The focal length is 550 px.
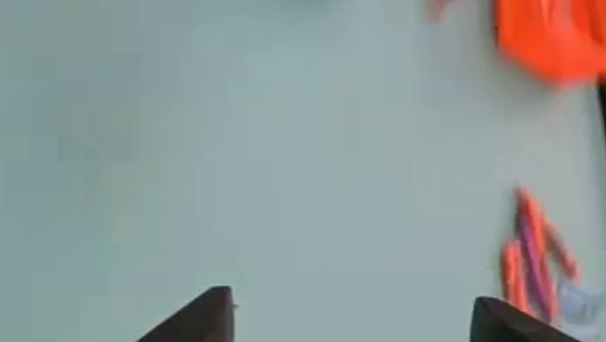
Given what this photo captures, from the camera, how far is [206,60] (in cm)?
32.2

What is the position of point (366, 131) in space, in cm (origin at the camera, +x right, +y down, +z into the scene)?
(4.3, -2.5, 37.4)

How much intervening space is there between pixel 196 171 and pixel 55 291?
9.3cm

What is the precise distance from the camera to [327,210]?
0.33 m

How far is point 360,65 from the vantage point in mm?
394

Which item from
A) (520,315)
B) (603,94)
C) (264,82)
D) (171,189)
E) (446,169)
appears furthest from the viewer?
(603,94)

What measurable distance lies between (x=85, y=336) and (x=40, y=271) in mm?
34

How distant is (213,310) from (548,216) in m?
0.43

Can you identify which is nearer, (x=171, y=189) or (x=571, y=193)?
(x=171, y=189)

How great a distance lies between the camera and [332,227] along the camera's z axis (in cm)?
32.9

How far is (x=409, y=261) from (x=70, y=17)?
0.24 metres

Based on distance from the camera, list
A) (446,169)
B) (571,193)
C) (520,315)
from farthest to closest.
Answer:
(571,193) > (446,169) > (520,315)

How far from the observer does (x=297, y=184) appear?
1.070 ft

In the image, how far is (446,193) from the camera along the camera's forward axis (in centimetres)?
39.8

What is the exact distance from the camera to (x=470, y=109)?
1.474 ft

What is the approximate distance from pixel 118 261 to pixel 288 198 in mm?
105

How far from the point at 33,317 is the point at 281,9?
241 millimetres

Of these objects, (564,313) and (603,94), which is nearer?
(564,313)

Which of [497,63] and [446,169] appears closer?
[446,169]

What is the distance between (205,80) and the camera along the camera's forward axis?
0.32 meters

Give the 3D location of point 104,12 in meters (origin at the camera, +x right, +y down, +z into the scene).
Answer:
(-0.103, -0.081, 0.297)

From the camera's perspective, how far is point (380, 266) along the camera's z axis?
338 millimetres

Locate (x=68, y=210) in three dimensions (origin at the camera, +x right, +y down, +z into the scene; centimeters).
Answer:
(-10.5, 1.8, 24.9)
